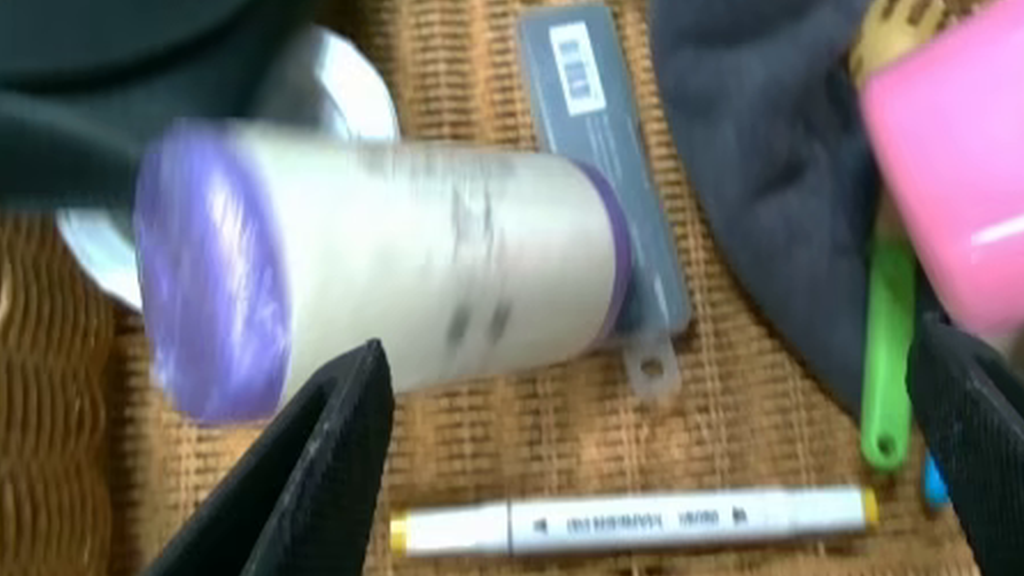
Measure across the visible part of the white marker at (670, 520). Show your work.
Real span ≈ 14.9 cm
Edges: (390, 533), (874, 511)
Span in pixels = √((874 - 390)² + (533 - 511)²) = 484 px
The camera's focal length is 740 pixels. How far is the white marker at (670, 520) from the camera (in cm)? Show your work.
Depth = focal length · real span / span in pixels = 740 · 14.9 / 484 = 22.8 cm
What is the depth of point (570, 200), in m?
0.198
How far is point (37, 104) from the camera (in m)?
0.173
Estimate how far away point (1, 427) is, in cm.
19.3
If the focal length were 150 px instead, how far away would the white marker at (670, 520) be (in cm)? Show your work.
Depth = focal length · real span / span in pixels = 150 · 14.9 / 484 = 4.6 cm
